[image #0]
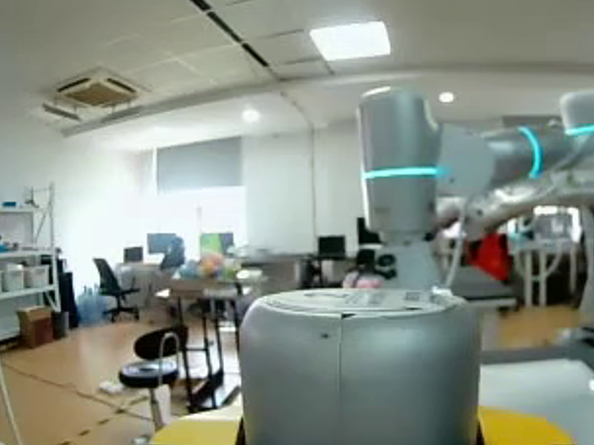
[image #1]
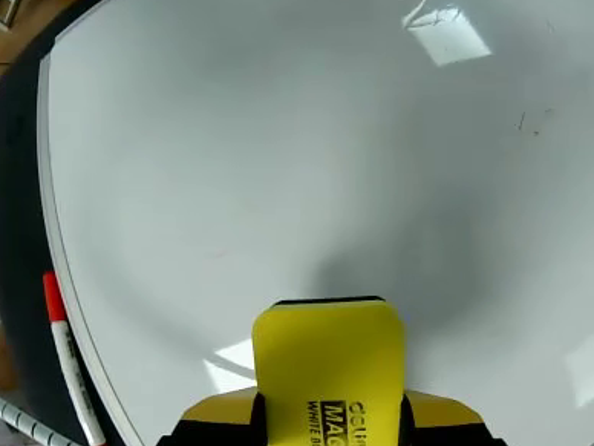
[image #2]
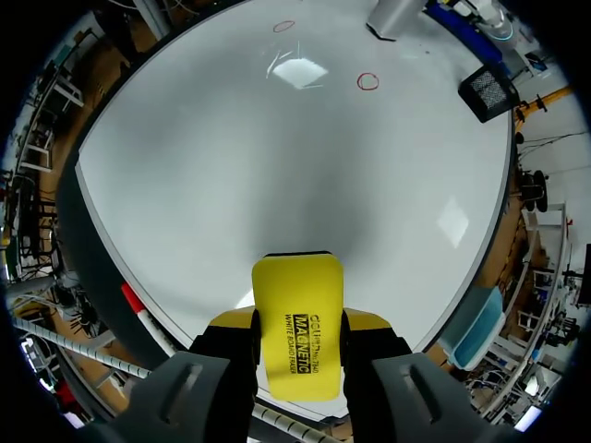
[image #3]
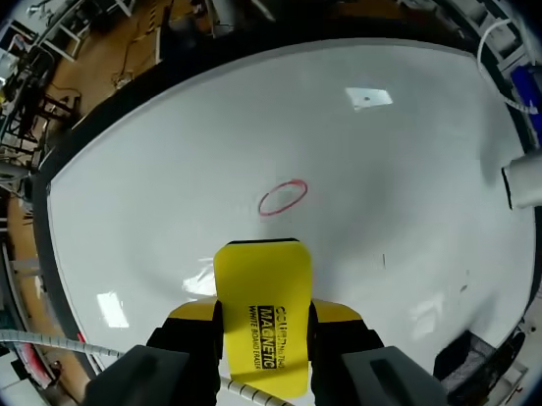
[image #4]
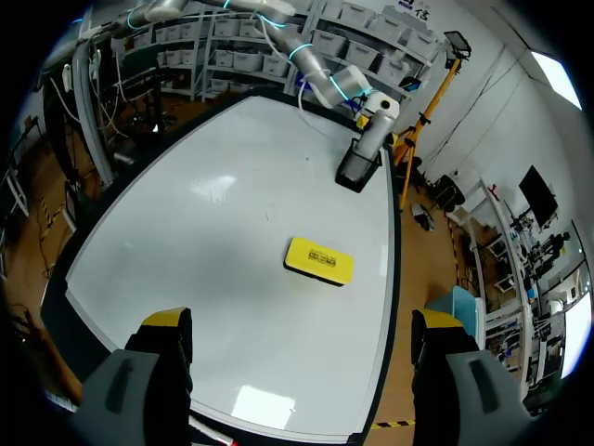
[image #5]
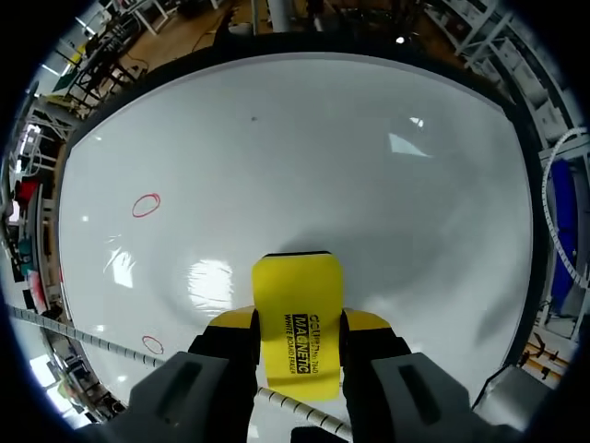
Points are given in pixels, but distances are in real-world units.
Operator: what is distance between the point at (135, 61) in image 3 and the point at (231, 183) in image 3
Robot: 1.78 meters
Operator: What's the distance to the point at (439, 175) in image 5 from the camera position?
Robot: 0.14 meters
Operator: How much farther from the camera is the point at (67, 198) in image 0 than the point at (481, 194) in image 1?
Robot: 4.69 meters
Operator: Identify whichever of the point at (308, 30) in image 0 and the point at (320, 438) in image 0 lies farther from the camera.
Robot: the point at (308, 30) in image 0
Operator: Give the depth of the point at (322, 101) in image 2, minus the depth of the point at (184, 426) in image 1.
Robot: 0.10 meters
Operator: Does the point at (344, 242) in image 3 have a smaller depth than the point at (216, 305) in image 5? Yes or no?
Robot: no
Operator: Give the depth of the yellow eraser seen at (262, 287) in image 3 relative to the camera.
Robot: 0.09 meters
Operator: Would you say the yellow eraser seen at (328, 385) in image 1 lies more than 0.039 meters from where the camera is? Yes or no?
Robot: yes
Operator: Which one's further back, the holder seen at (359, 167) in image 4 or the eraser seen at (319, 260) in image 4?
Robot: the holder
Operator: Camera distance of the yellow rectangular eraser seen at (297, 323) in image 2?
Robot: 0.09 meters
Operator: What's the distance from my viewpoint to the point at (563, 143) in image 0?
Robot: 0.66 meters
